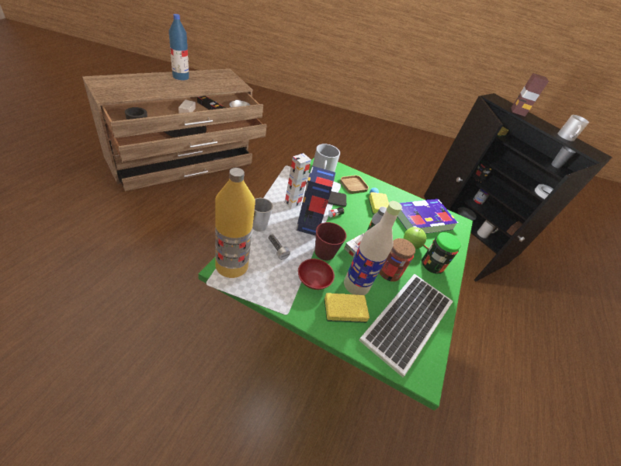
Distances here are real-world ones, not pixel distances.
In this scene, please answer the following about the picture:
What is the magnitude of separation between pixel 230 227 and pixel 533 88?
1.79 metres

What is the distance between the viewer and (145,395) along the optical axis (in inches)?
47.61

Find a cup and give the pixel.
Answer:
[329,236]

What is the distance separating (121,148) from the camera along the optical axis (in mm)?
1573

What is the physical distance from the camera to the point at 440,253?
100.0 cm

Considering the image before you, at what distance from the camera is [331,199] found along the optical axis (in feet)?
3.95

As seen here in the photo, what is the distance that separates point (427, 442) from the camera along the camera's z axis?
128.3 cm

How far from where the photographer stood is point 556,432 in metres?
1.41

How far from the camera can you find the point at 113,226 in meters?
1.71

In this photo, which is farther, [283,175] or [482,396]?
[482,396]

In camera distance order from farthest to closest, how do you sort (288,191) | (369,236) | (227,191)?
1. (288,191)
2. (369,236)
3. (227,191)

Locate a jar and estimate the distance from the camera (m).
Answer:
[397, 260], 0.935 m

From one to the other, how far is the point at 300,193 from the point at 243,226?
0.38 m

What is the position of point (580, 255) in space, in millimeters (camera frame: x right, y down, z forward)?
(1818, 149, 2300)

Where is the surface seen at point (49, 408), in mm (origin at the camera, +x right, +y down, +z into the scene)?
(-864, 579, 1129)

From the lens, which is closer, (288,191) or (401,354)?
(401,354)

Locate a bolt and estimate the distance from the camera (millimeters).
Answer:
[280,250], 958 millimeters

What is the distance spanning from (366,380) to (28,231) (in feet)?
5.47

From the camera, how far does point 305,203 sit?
99.5cm

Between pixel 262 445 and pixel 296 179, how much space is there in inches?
35.91
